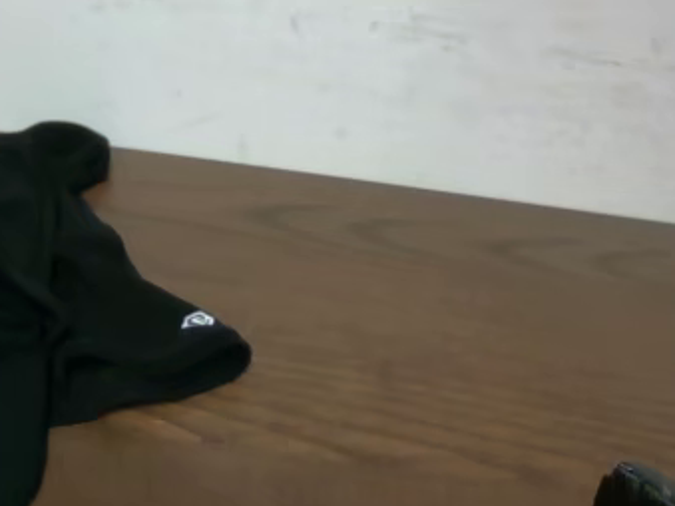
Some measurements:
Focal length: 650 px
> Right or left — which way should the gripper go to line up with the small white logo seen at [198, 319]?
Left.
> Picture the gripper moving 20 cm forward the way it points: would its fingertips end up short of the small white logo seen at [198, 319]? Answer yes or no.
Yes.
